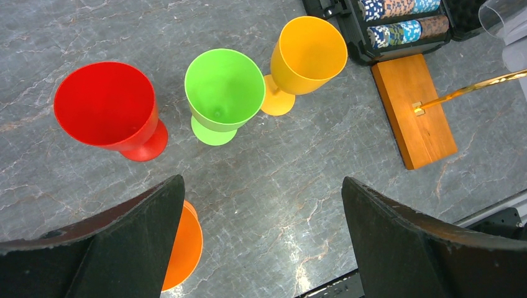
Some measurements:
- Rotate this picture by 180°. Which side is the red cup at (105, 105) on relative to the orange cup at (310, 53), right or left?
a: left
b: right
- b: right
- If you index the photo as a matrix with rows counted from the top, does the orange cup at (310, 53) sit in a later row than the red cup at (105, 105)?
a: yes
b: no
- b: no
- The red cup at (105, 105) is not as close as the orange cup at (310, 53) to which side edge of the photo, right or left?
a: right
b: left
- a: right
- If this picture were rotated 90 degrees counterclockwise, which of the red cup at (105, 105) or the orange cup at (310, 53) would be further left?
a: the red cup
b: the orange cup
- b: the orange cup
